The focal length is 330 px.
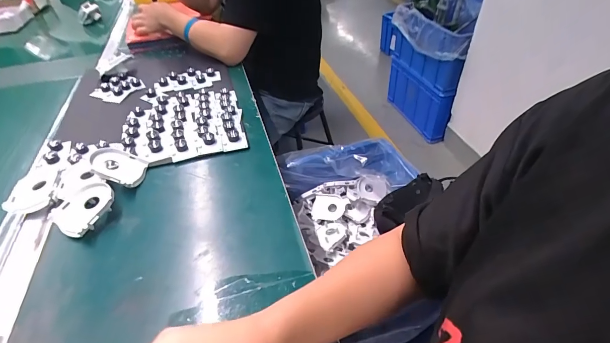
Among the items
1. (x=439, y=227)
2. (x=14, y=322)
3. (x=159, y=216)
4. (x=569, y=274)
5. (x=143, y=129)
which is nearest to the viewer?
(x=569, y=274)

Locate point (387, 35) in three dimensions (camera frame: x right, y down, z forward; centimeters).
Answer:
(50.3, -82.4, 202.9)

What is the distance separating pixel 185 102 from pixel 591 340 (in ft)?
2.358

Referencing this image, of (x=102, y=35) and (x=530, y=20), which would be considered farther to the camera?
(x=102, y=35)

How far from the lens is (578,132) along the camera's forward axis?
205 millimetres

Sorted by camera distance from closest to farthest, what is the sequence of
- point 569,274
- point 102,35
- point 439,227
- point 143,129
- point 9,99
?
point 569,274 → point 439,227 → point 143,129 → point 9,99 → point 102,35

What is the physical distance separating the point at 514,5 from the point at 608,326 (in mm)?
1158

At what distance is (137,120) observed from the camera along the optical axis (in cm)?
66.3

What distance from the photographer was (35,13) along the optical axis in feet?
3.911

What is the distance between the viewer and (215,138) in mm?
622

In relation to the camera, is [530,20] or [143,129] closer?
[143,129]

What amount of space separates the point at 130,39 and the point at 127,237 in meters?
0.728

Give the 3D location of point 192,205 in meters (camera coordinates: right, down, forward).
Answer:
(-0.174, 0.053, 0.517)

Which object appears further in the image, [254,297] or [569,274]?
[254,297]

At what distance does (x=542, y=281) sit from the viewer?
20.2 centimetres

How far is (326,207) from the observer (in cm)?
81.4

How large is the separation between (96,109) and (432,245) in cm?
74.6

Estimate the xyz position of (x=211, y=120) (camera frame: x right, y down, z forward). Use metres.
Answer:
(-0.188, -0.102, 0.669)

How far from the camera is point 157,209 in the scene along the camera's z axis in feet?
1.688

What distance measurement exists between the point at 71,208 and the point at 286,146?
1.099 m

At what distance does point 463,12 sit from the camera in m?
1.421

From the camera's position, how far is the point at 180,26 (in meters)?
0.879

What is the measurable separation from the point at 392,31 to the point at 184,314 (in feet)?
6.743
